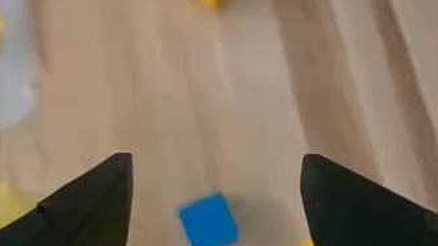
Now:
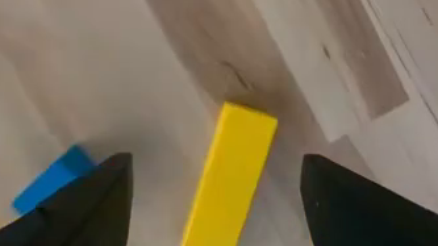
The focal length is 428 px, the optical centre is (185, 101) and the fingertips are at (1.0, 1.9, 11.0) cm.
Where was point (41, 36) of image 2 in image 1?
[225, 119]
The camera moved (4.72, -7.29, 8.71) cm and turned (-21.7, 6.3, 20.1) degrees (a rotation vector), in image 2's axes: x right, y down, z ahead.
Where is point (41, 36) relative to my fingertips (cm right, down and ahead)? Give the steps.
Match in image 1: (225, 119)
Lens distortion: small
Corrected for the turn = (225, 119) rotated by (21.7, -6.3, -20.1) degrees = (154, -53)
Disparity in x = 154 - 41 = 113 px
Pixels from centre = 154 - 185 = -31 px
Depth = (focal length * move right - pixels from centre * move ahead) / disparity = (428 * 4.72 - (-31) * 8.71) / 113 = (2020.16 - (-270.01)) / 113 = 2290.17 / 113 = 20.3 cm
Right of the camera = (x - centre x) * depth / focal length = (41 - 185) * 20.3 / 428 = -6.8 cm
Down from the camera = (y - centre y) * depth / focal length = (36 - 101) * 20.3 / 428 = -3.1 cm
From the fingertips = (right, down, depth) - fingertips = (-6.8, -3.1, 20.3) - (1.0, 1.9, 11.0) = (-7.8, -5.0, 9.3) cm
Between the fingers? no
